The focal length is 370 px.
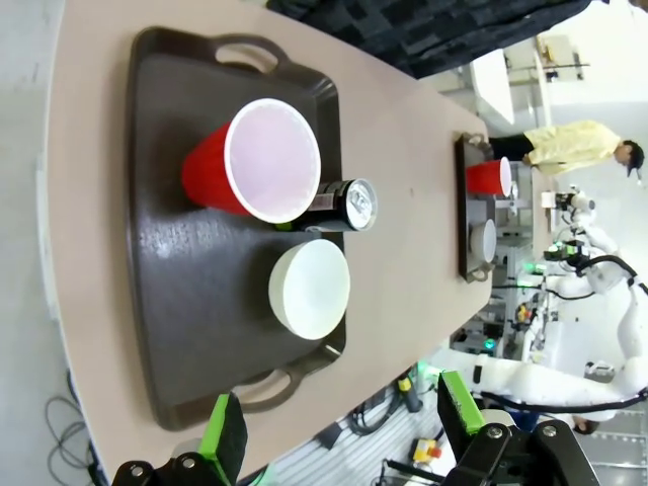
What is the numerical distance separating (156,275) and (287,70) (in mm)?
298

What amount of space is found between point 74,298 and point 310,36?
0.460 metres

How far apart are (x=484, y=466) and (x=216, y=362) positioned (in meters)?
0.360

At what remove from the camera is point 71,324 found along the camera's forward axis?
265 mm

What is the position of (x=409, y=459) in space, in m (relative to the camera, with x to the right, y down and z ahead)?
(0.319, 0.713, 1.092)

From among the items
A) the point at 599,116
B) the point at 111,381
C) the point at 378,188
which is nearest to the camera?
the point at 111,381

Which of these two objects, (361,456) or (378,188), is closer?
(378,188)

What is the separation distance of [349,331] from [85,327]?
39.0 cm

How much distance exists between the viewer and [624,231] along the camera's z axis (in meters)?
3.267

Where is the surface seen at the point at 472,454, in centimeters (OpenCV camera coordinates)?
(4.1, 5.3, 8.0)

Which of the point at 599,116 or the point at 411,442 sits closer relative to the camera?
the point at 411,442

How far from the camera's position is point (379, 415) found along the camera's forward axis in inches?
35.86

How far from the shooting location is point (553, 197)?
2.341 meters

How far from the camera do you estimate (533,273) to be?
2.365 meters

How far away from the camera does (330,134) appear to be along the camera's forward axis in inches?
19.05

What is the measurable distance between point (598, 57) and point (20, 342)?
18.922 feet

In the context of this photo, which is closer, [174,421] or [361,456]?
[174,421]

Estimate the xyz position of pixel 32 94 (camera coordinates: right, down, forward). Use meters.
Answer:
(-0.840, -0.463, 0.783)

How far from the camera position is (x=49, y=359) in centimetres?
87.1

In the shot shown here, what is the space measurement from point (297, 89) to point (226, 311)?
0.984 ft

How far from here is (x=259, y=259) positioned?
1.425ft

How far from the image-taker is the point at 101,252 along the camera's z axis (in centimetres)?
28.8

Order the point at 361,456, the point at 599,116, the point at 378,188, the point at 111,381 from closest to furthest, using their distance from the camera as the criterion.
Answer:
the point at 111,381
the point at 378,188
the point at 361,456
the point at 599,116
